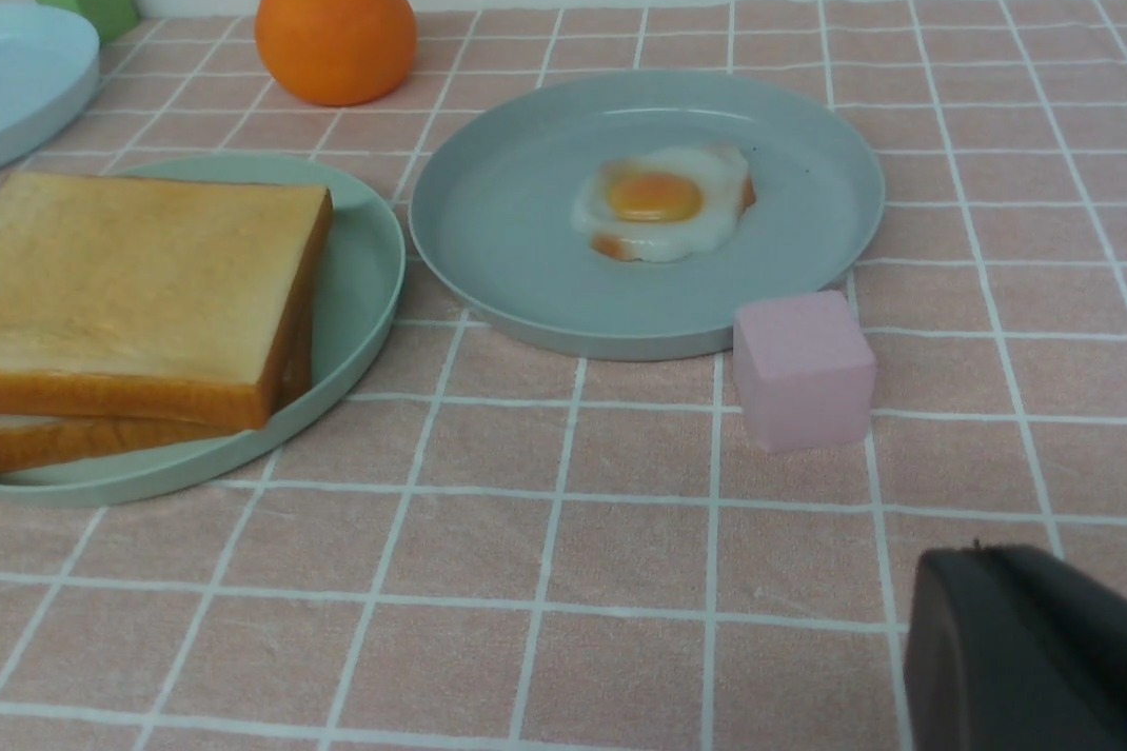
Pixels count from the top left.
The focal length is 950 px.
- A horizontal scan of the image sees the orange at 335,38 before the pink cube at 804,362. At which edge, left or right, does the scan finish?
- Right
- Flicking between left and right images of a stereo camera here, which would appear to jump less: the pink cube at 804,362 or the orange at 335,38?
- The orange
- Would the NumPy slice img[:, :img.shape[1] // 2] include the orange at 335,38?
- Yes
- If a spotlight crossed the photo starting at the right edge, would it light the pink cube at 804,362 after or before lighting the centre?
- Before
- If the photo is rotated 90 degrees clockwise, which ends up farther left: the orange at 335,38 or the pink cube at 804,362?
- The pink cube
